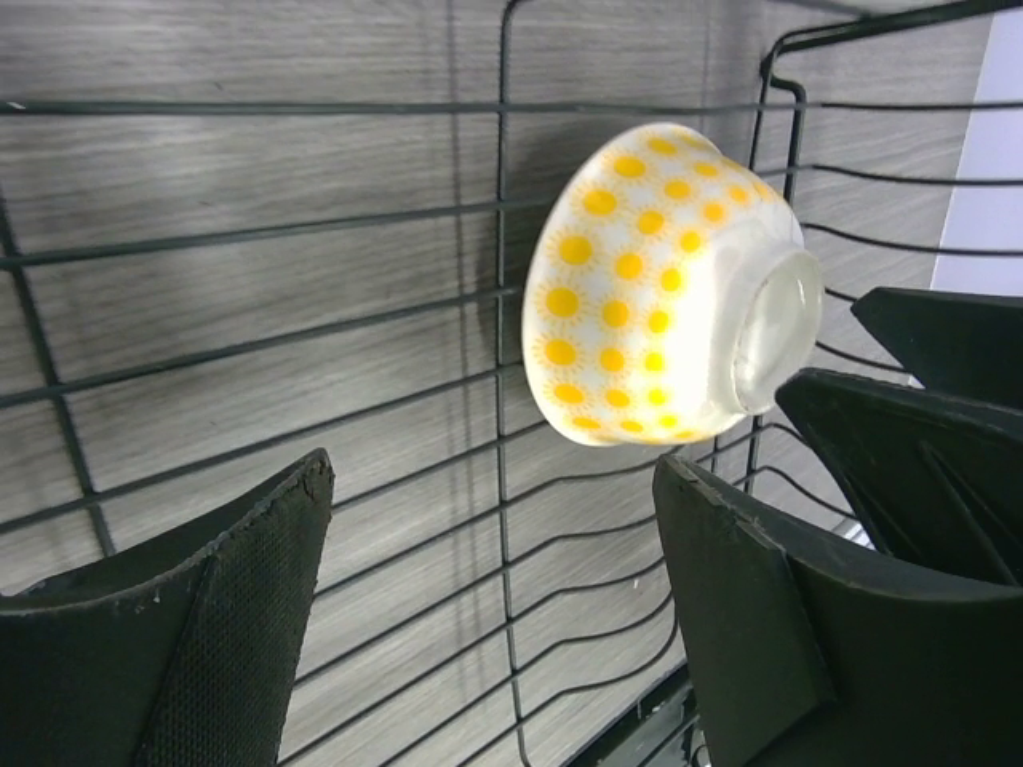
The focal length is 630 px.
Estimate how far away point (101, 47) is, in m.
0.132
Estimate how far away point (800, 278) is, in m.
0.199
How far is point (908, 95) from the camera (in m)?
0.377
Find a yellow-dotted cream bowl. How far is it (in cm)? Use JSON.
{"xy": [673, 307], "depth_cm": 18.1}
